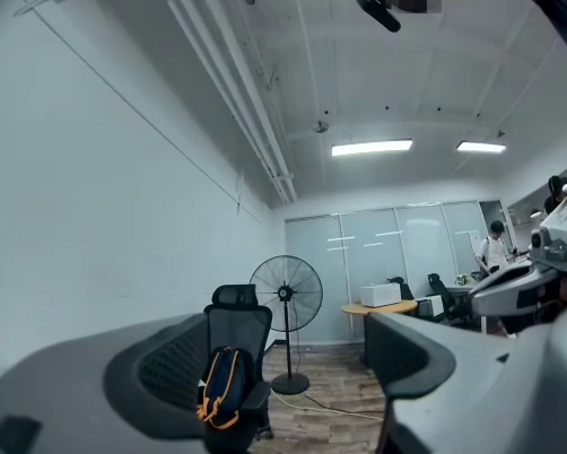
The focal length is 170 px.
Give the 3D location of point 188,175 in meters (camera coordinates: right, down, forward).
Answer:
(-0.771, -0.419, 1.256)

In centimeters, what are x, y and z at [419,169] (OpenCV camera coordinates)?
(272.5, -117.7, 278.3)

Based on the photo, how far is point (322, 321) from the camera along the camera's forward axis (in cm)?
252.7

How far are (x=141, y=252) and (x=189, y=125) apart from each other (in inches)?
44.12

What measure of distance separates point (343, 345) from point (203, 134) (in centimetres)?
342.7

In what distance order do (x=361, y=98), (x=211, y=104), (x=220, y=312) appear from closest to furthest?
1. (x=220, y=312)
2. (x=211, y=104)
3. (x=361, y=98)

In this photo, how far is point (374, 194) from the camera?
9.534 feet

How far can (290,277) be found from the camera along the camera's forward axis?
1.669 meters

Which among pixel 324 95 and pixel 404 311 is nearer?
pixel 404 311

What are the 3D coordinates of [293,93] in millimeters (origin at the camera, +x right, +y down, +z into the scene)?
(124, -1922, 2087)

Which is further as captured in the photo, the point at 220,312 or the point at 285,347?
the point at 285,347

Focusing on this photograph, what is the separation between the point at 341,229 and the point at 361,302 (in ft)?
4.283

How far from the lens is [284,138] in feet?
7.331

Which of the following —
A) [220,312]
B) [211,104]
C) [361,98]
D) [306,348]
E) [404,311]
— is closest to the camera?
[220,312]

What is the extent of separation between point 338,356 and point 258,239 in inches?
81.76

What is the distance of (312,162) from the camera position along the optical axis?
3239 mm

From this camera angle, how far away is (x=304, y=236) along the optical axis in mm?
3022

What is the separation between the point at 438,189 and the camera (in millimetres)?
2613

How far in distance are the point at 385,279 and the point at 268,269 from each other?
2.058m

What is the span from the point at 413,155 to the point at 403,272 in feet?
7.918

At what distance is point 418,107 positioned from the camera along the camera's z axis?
6.437 ft

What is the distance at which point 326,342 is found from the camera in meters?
2.402

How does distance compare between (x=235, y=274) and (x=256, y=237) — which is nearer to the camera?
(x=235, y=274)
